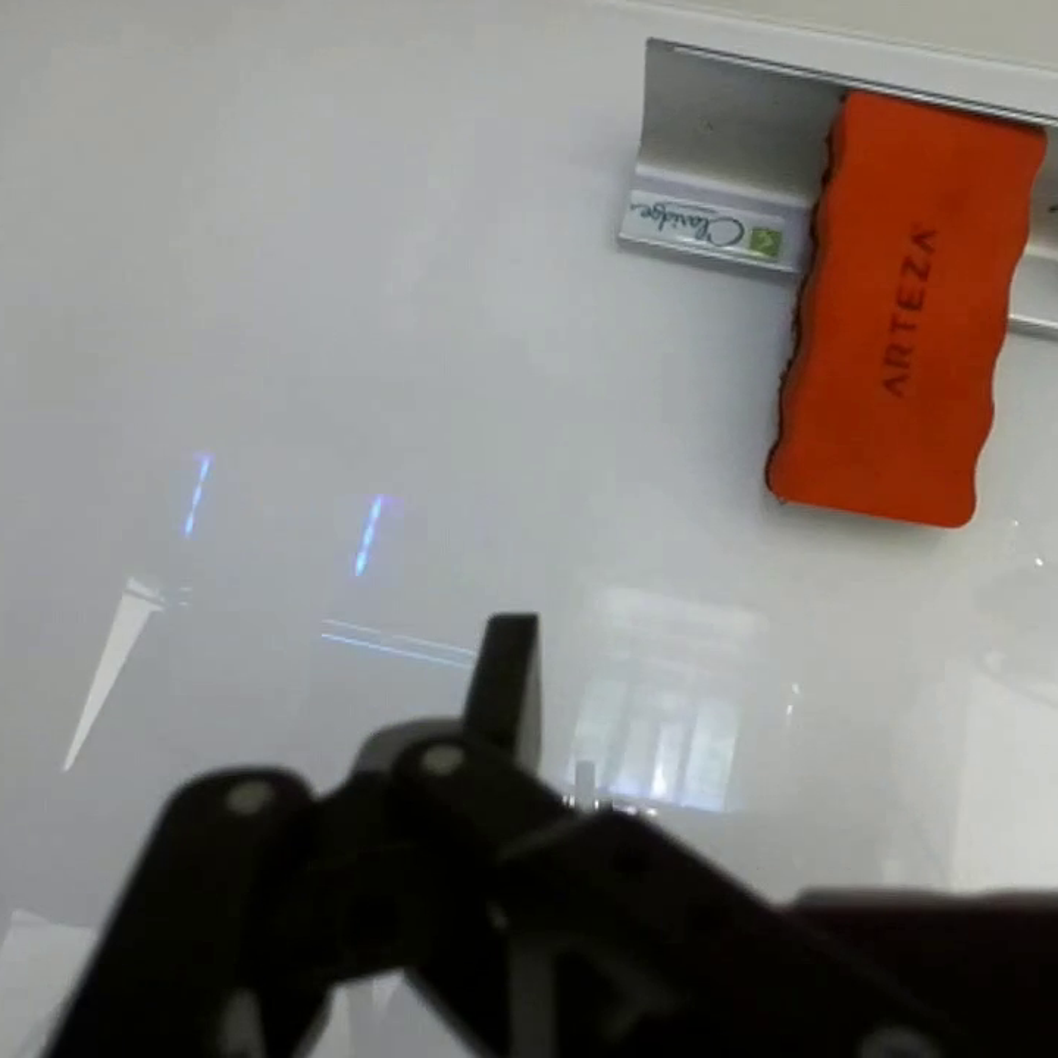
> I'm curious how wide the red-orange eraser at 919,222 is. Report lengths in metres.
Approx. 0.055 metres
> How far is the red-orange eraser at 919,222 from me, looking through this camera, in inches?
Approx. 11.4 inches
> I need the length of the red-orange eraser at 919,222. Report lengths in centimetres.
Approx. 11.0 centimetres
